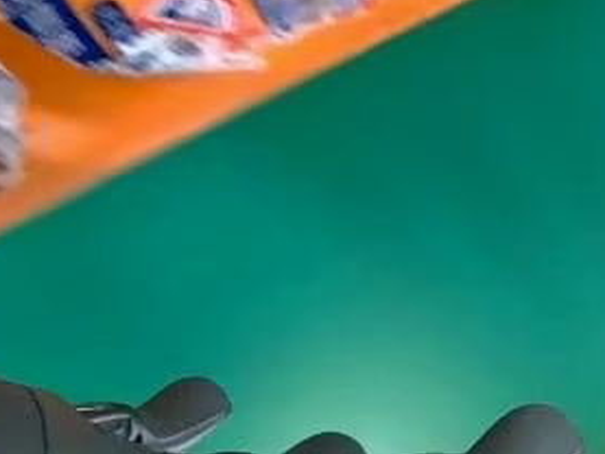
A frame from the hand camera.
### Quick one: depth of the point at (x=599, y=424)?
316 mm

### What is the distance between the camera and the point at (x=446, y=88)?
228 mm

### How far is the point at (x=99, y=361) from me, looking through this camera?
277 mm

